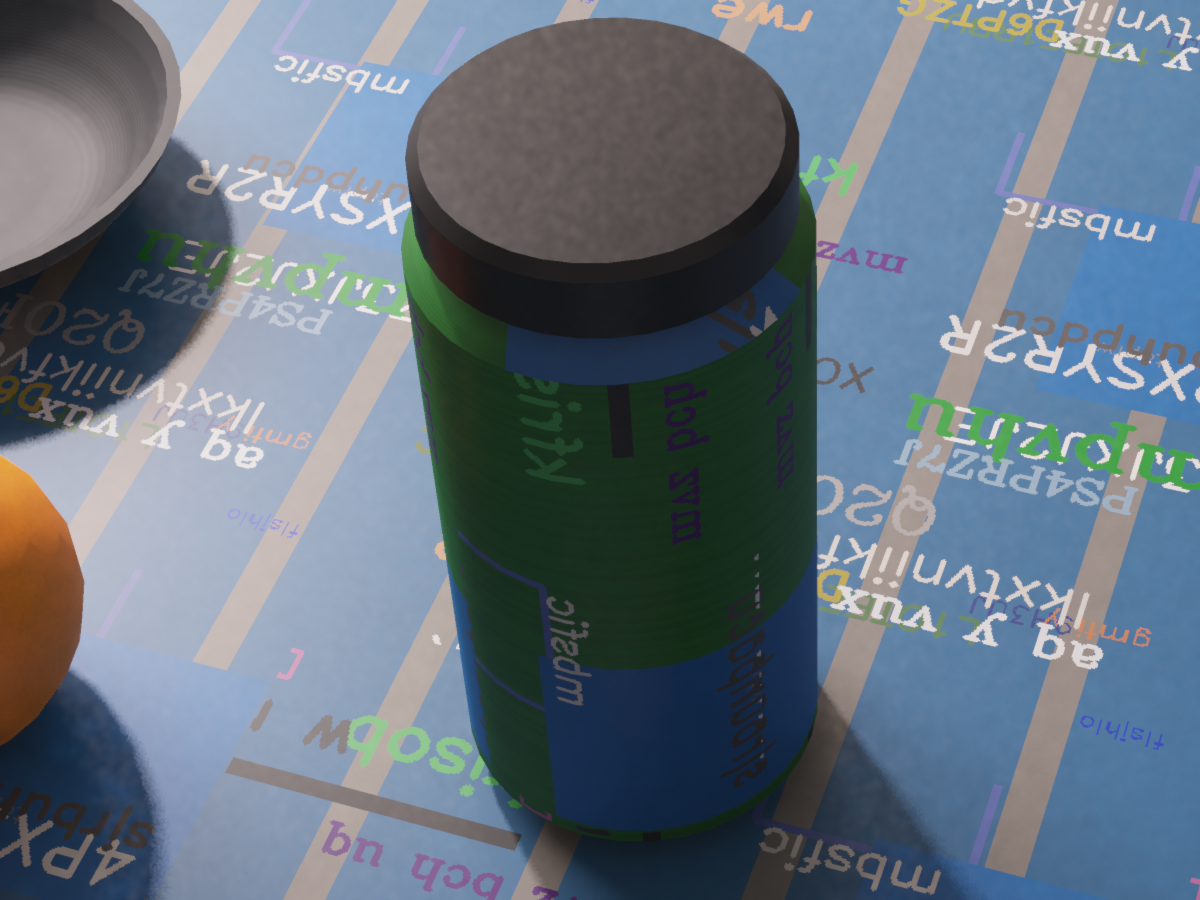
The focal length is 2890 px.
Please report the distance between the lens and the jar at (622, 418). Roughly 42.1 cm
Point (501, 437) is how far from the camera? Roughly 43.2 cm
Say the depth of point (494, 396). Roughly 42.6 cm
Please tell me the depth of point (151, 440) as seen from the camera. Roughly 58.0 cm
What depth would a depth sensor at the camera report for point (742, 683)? Roughly 47.7 cm
